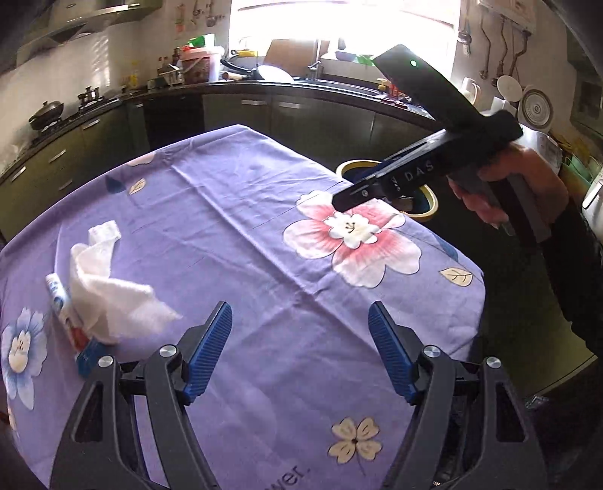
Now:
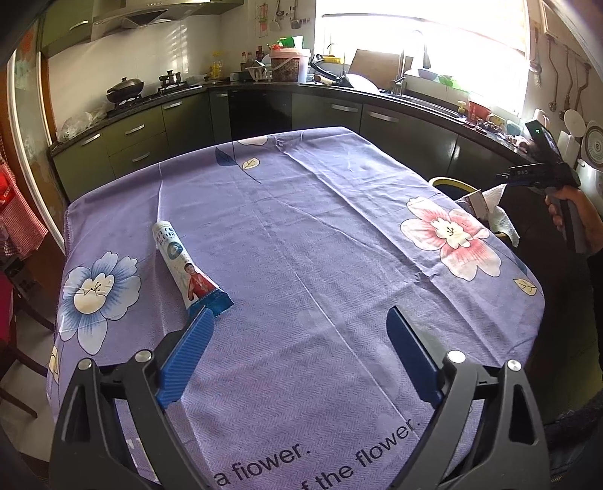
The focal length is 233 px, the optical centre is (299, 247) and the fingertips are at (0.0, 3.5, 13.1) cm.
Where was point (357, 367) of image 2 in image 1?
[226, 415]
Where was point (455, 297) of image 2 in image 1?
[349, 314]
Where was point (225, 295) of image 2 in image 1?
[98, 347]
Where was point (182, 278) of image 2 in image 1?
[68, 332]
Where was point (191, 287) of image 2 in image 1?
[73, 341]
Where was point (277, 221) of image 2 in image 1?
[148, 253]
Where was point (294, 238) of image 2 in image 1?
[161, 271]
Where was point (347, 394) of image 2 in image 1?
[220, 442]
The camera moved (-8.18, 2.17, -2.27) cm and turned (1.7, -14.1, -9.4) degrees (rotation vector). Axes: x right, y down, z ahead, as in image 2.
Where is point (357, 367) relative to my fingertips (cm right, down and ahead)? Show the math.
Match in image 1: (226, 415)
Lens distortion: too large to triangulate
Depth by eye ≈ 15.4 cm
Right of the camera ≈ 4.4 cm
Down from the camera ≈ 9.0 cm
From the fingertips = (right, down, depth) - fingertips = (4.4, 9.0, 15.4) - (0.0, 3.5, 13.1) = (4.4, 5.5, 2.3) cm
Is that point where the fingertips would close? no
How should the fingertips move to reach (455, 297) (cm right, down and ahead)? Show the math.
Match in image 1: (349, 314)
Lens distortion: too large to triangulate
Depth by eye ≈ 19.6 cm
Right of the camera ≈ 16.0 cm
Down from the camera ≈ 5.2 cm
From the fingertips = (right, down, depth) - fingertips = (16.0, 5.2, 19.6) - (0.0, 3.5, 13.1) = (16.0, 1.7, 6.5) cm
Is that point where the fingertips would close? no
